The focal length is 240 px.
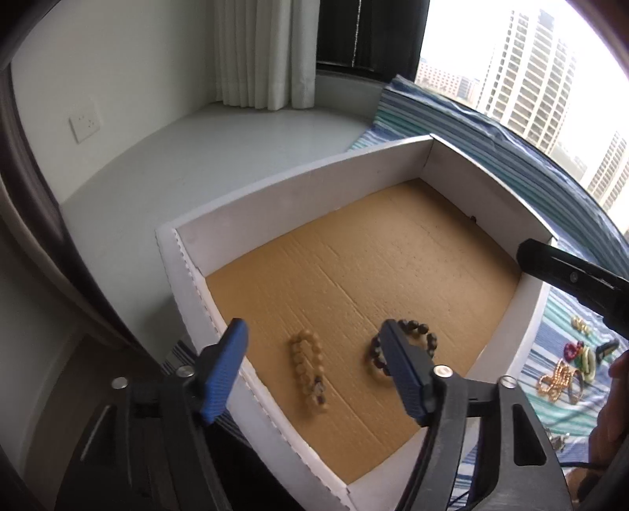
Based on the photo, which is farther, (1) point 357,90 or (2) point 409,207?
(1) point 357,90

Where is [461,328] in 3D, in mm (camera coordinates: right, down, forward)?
(190, 86, 258)

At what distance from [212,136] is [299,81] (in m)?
0.316

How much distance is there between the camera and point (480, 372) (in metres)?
0.192

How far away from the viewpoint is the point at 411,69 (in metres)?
0.546

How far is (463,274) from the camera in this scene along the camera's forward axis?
0.308m

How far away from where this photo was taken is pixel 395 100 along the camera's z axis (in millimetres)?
544

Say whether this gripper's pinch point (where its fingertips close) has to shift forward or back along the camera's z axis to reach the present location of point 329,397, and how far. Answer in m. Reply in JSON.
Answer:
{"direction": "forward", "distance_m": 0.080}

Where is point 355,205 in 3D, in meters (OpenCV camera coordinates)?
(0.069, -0.088, 0.377)

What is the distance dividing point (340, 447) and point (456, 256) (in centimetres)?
30.7

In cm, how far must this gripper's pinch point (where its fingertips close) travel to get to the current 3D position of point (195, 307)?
8.8

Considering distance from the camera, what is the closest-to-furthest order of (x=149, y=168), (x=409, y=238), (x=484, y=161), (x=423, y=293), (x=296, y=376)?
(x=296, y=376) < (x=423, y=293) < (x=409, y=238) < (x=149, y=168) < (x=484, y=161)

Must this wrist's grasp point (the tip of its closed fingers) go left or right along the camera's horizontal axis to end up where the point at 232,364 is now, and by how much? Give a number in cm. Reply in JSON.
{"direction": "left", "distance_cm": 3.2}

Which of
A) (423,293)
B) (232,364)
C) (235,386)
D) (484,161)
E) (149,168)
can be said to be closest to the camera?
(232,364)

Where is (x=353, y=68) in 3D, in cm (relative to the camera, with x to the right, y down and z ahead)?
(14.5, -66.6, 63.6)

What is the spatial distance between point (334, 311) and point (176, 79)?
2.763 feet

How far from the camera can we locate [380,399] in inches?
8.24

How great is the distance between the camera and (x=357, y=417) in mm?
199

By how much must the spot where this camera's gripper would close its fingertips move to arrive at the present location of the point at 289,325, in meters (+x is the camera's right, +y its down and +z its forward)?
(-0.023, 0.035, 0.125)

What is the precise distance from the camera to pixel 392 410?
0.202 metres

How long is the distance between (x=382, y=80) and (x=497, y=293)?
2.307 feet

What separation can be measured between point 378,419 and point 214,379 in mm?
200

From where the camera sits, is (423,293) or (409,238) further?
(409,238)

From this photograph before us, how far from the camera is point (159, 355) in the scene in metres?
0.227

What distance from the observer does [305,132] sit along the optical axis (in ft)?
1.805

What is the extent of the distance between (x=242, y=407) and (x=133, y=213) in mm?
421

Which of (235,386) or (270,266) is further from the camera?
(270,266)
